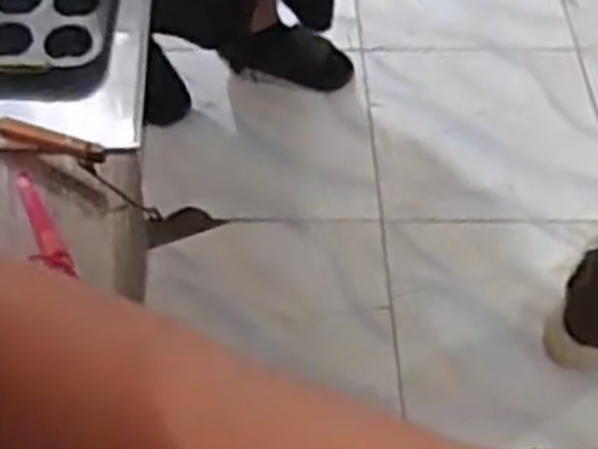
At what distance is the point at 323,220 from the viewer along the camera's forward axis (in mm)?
1620

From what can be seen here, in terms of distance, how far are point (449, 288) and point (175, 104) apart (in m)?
0.568

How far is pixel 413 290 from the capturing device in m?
1.548

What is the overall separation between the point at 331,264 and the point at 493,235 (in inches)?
10.17

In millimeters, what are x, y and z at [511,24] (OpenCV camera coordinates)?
(408, -387, 1992)

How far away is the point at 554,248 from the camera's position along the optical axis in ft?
5.215

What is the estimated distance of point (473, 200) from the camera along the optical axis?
1.753 metres

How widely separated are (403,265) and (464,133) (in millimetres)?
344

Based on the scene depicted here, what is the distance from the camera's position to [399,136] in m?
1.795

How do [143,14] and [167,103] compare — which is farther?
[167,103]

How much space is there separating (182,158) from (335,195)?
0.275m

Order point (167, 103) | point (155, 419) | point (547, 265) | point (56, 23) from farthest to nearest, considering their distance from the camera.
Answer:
point (167, 103), point (547, 265), point (56, 23), point (155, 419)

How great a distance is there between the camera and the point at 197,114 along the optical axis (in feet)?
5.736

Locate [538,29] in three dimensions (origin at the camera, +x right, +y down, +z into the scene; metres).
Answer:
(0.445, -0.366, 1.931)

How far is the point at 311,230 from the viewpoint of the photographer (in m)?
1.605

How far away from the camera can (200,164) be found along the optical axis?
1736 millimetres

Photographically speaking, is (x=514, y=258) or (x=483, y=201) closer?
(x=514, y=258)

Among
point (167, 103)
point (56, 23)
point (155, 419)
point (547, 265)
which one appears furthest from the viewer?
point (167, 103)

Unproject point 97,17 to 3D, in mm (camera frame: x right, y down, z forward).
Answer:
(-203, -209, 989)

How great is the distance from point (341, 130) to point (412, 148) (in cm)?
12.8

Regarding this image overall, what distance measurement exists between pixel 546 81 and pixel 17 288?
5.303 feet

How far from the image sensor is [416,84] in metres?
1.823

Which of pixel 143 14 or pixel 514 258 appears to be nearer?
pixel 143 14
